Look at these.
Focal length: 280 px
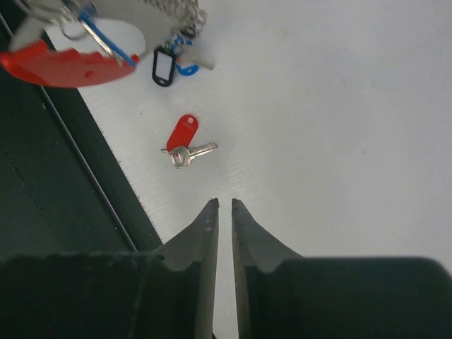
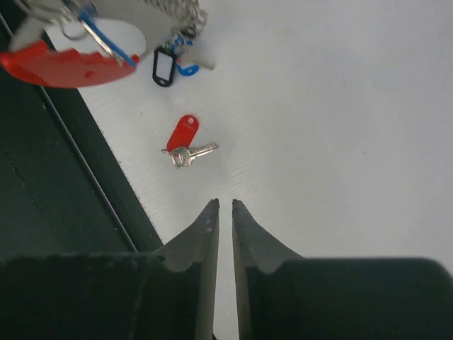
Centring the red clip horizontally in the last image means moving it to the right.
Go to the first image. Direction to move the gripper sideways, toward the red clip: left.
